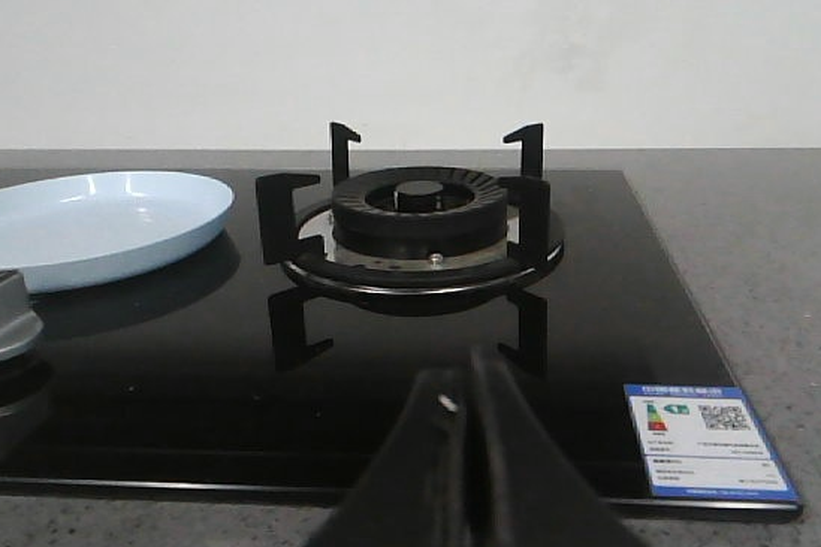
measured fingertip distance to the plate at (84, 230)	17.6 inches
